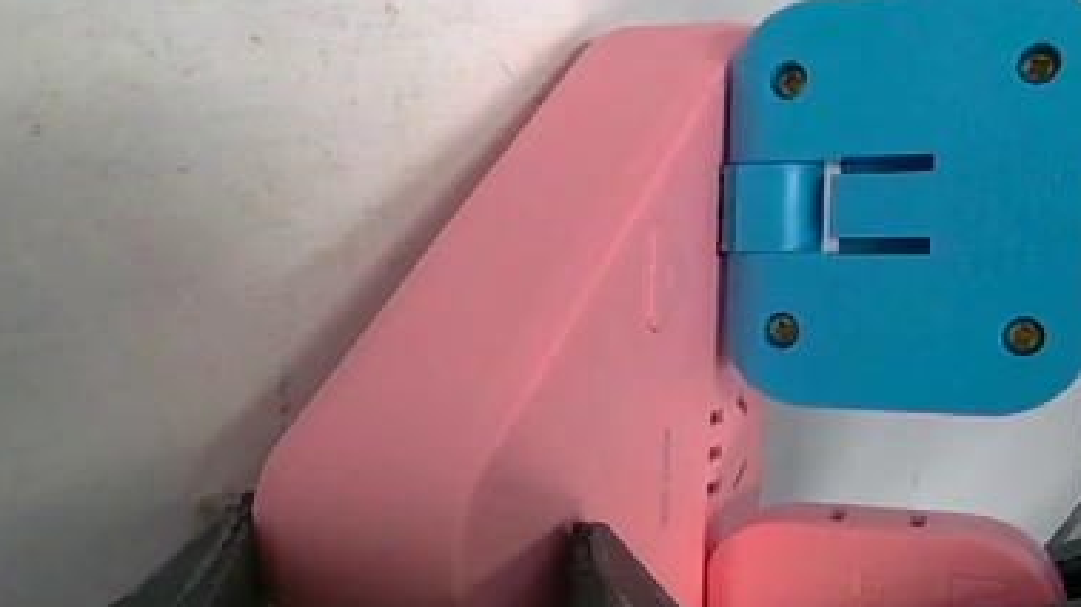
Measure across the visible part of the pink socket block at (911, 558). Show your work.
True size: about 5.2 cm
Endpoints: (707, 594), (1028, 538)
Size in pixels = sqrt((1028 - 707)^2 + (594 - 538)^2) = 326 px
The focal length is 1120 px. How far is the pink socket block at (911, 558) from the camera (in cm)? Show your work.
Distance = focal length * true size / size in pixels = 1120 * 5.2 / 326 = 17.9 cm
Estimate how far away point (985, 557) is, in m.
0.17
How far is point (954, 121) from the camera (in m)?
0.17
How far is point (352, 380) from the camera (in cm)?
14.5
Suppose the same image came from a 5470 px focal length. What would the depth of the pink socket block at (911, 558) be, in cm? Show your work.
Distance = focal length * true size / size in pixels = 5470 * 5.2 / 326 = 87.3 cm
